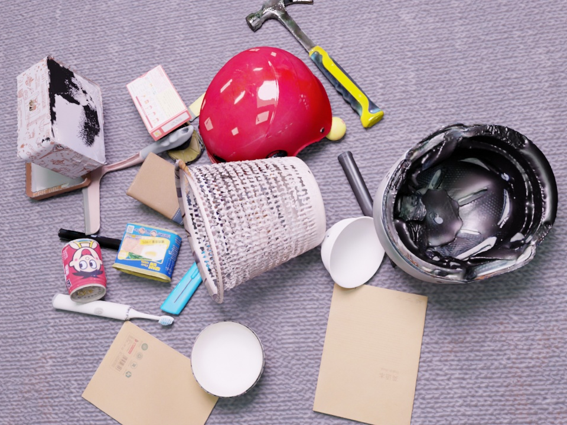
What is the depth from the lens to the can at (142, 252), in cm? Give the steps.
Edges: (120, 245), (176, 260)
Physical size across the line of sight ≈ 10.1 cm
Size in pixels = √((176 − 120)² + (260 − 245)²) = 58 px
Focal length ≈ 540 px
Depth = focal length × physical size ÷ size in pixels = 540 × 10.1 ÷ 58 = 94.0 cm
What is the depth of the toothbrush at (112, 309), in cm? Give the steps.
Edges: (52, 300), (174, 321)
Physical size across the line of sight ≈ 21.3 cm
Size in pixels = √((174 − 52)² + (321 − 300)²) = 124 px
Depth = focal length × physical size ÷ size in pixels = 540 × 21.3 ÷ 124 = 92.8 cm
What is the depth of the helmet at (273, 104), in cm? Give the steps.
Edges: (199, 114), (332, 114)
Physical size across the line of sight ≈ 22.6 cm
Size in pixels = 332 − 199 = 133 px
Depth = focal length × physical size ÷ size in pixels = 540 × 22.6 ÷ 133 = 91.8 cm
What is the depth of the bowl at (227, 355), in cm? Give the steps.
Edges: (227, 321), (227, 397)
Physical size across the line of sight ≈ 12.2 cm
Size in pixels = 397 − 321 = 76 px
Depth = focal length × physical size ÷ size in pixels = 540 × 12.2 ÷ 76 = 86.7 cm
